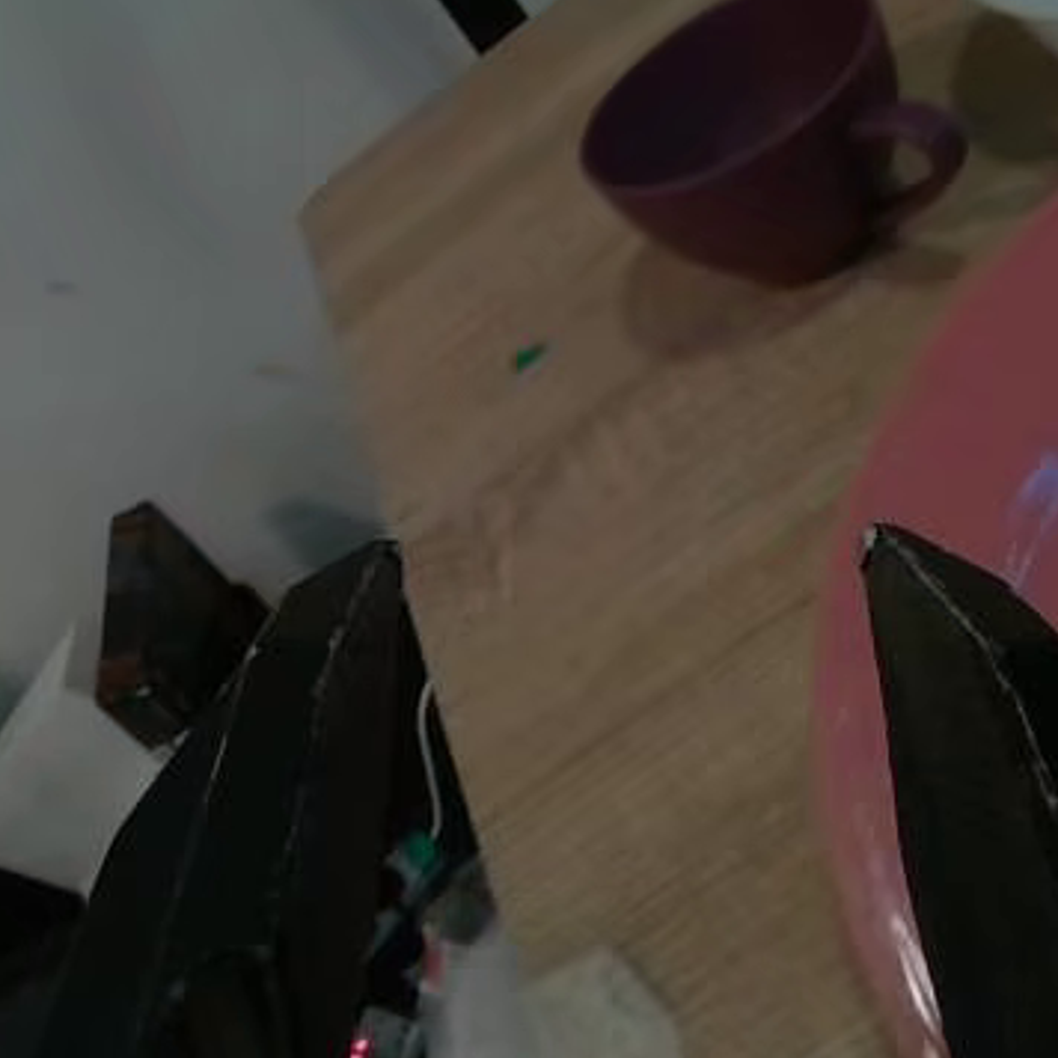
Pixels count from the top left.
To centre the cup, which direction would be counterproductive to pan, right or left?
left
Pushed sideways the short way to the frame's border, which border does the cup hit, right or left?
right
